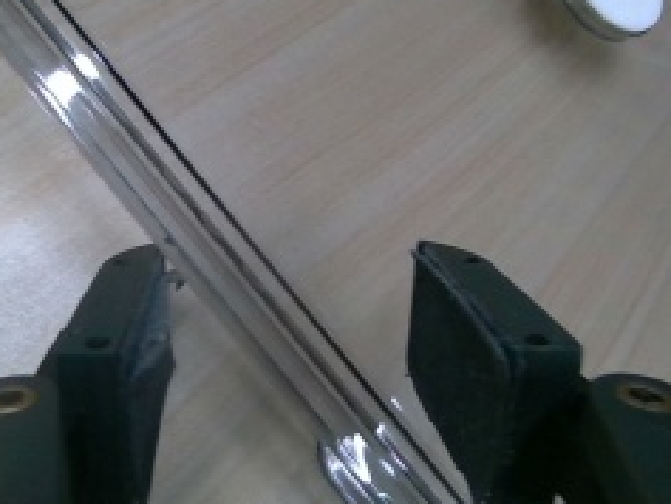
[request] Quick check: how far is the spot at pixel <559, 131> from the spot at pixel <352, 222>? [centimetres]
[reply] Somewhere around 7.7 centimetres.
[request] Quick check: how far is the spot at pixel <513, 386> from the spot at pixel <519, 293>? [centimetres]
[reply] Somewhere around 1.7 centimetres.
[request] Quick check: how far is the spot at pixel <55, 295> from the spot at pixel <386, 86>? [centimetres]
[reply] Somewhere around 9.7 centimetres.
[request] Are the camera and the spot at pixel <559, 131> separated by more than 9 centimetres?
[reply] Yes
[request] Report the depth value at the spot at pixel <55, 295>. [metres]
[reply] Looks like 0.105 metres.
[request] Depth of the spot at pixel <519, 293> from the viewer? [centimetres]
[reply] Its depth is about 8.7 centimetres.
